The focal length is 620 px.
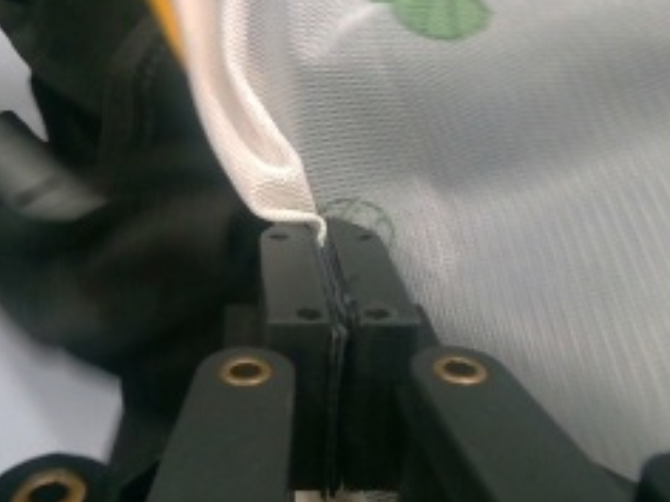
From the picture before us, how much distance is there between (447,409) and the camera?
6.4cm

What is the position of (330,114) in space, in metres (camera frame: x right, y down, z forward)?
(-0.001, -0.031, 0.141)

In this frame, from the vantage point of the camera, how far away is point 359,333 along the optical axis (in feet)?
0.259

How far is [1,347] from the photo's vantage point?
21.3 cm

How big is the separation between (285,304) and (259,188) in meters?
0.044

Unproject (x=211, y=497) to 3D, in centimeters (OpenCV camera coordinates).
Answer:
(-1.1, 2.1, 5.2)

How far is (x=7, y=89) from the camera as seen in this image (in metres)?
0.300

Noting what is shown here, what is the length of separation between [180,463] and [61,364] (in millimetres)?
180

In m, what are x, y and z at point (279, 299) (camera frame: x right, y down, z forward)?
(-0.008, 0.006, 0.082)

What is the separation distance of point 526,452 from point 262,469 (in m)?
0.024

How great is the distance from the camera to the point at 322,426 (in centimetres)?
8.1

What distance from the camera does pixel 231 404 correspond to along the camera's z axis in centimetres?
6.3

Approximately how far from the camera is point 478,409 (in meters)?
0.064

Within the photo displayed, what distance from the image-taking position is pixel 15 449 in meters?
0.192

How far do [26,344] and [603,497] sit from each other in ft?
0.689

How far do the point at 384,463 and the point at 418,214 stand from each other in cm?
7.8

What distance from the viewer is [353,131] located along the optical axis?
0.143m
